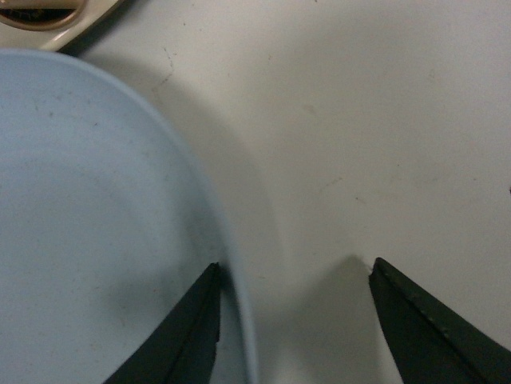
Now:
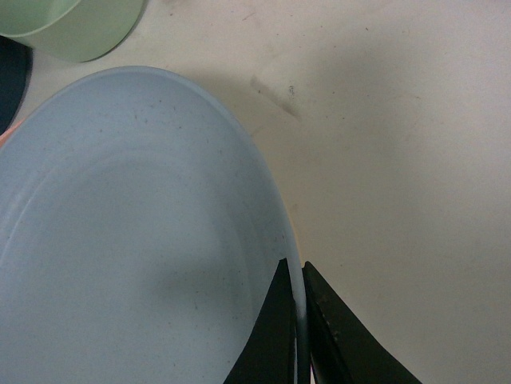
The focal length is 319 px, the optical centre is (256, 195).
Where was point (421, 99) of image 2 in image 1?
out of view
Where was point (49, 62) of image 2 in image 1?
out of view
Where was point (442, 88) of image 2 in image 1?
out of view
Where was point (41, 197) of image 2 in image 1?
out of view
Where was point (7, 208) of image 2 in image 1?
out of view
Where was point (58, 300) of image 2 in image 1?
out of view
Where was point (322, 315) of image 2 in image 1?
on the gripper
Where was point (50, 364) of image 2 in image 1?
out of view
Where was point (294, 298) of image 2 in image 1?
on the gripper
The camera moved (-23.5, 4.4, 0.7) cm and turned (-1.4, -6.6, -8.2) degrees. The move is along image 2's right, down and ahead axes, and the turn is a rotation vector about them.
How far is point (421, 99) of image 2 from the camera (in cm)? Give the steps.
In image 1: out of view, so can't triangulate
Depth: about 16.1 cm
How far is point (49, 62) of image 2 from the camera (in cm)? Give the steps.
In image 1: out of view, so can't triangulate
Depth: about 25.8 cm
